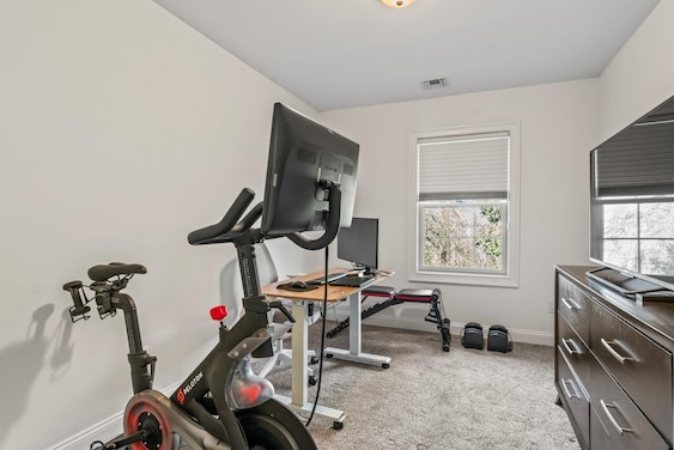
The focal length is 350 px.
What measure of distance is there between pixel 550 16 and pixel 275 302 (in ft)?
8.19

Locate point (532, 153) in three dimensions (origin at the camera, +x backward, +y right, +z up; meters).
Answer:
(-3.43, 1.97, 0.72)

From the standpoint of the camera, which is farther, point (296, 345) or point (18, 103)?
point (296, 345)

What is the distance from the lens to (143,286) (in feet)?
7.04

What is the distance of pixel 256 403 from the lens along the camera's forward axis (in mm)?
1275

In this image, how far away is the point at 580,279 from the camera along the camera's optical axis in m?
1.80

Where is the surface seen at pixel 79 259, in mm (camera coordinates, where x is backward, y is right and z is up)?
(-1831, -1318, -174)

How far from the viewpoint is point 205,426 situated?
52.3 inches

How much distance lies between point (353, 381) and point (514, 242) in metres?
2.13

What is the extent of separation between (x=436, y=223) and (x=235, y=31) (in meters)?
2.71

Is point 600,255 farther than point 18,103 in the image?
Yes

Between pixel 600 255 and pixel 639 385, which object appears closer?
pixel 639 385

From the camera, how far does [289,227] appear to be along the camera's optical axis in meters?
1.04

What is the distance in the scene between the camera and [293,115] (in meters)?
1.00

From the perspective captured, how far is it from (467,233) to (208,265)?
8.77 feet

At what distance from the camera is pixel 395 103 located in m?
3.95

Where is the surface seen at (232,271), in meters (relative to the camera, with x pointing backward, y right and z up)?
(-2.68, -0.79, -0.35)

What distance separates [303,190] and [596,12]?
2.47 metres

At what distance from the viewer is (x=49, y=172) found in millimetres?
1705

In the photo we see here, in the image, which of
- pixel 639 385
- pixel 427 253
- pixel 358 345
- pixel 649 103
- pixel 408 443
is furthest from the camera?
pixel 427 253

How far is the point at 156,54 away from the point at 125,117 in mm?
499

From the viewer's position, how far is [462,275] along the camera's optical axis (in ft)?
12.2

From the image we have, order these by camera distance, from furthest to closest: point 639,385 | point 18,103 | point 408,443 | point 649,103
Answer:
point 649,103 > point 408,443 > point 18,103 > point 639,385
